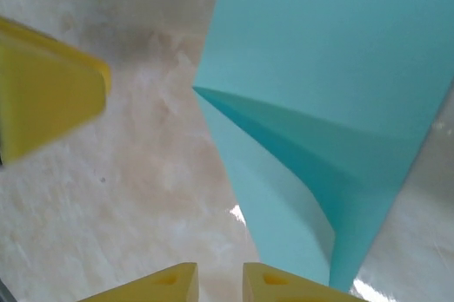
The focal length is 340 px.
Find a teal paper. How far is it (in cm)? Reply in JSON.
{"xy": [339, 37], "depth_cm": 13.0}
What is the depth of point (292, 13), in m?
0.14
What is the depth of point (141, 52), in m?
0.19
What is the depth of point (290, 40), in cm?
14.1
